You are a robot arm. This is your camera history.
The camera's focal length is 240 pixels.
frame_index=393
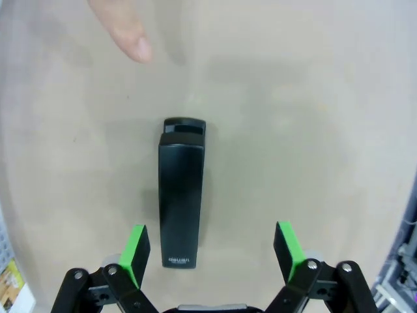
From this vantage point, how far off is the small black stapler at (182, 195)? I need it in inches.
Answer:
6 inches
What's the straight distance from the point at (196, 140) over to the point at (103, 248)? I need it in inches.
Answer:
6 inches
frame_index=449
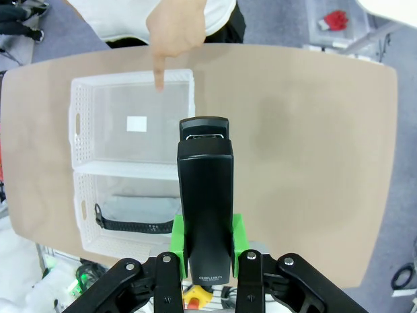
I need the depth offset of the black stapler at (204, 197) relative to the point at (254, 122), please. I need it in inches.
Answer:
-16 inches
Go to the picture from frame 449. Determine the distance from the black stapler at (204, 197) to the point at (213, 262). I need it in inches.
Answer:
2 inches
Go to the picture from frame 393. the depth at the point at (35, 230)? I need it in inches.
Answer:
8 inches
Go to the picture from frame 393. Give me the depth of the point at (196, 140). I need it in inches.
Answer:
5 inches
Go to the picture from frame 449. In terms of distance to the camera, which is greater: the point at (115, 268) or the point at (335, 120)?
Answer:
the point at (335, 120)
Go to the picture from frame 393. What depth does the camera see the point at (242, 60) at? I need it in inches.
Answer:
7 inches
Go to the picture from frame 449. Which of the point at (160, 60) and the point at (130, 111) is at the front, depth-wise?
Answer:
the point at (160, 60)
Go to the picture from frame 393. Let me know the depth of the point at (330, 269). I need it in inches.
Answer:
4 inches
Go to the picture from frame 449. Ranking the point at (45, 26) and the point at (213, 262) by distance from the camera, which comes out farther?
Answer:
the point at (45, 26)
